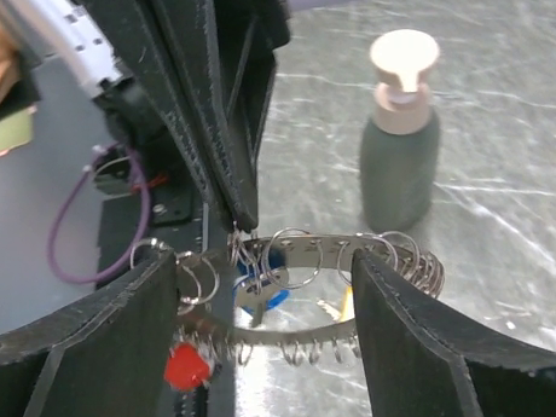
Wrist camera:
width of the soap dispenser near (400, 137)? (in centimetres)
6.4 centimetres

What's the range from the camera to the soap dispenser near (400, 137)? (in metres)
0.386 metres

